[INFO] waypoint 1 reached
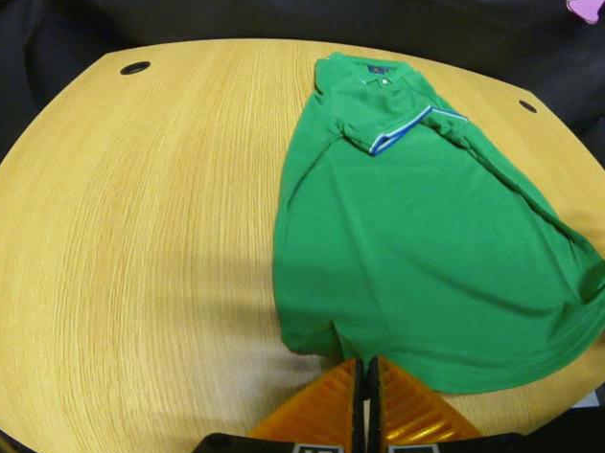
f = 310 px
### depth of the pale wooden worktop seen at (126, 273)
About 19.1 centimetres

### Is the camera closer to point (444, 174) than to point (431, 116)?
Yes

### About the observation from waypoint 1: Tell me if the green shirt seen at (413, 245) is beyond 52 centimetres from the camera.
No

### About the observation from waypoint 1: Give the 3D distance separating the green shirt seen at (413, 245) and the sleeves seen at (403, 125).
About 18.3 centimetres

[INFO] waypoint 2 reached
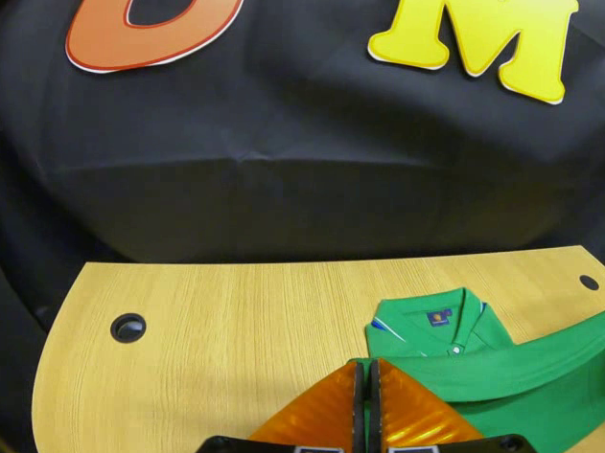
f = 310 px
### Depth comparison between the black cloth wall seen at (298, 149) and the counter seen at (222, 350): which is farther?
The black cloth wall

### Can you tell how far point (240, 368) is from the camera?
About 31.8 centimetres

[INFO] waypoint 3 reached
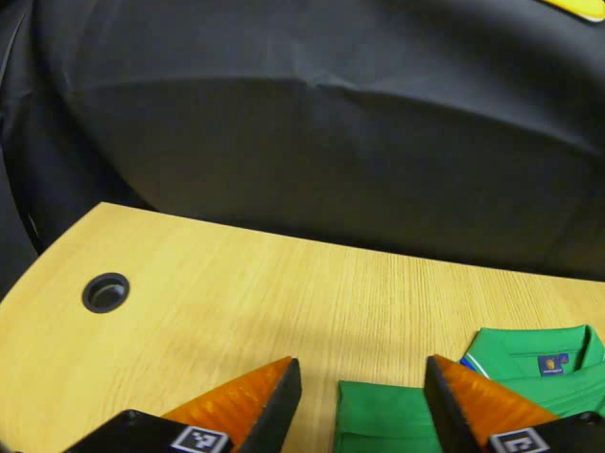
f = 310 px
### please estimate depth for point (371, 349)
About 22.2 centimetres

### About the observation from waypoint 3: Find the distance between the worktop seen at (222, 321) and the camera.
About 24.7 centimetres

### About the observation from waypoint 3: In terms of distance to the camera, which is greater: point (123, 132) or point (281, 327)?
Point (123, 132)

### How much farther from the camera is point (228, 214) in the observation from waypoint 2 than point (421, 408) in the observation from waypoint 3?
27.7 centimetres

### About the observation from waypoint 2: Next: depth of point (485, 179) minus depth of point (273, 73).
About 8.5 centimetres

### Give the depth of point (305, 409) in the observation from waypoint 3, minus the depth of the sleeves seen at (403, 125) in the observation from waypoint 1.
-14.4 centimetres

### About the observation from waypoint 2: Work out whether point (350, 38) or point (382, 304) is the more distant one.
Point (382, 304)

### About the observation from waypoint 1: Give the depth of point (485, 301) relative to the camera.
About 20.2 centimetres

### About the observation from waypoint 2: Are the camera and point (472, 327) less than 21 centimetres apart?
No

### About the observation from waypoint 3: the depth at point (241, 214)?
About 36.2 centimetres

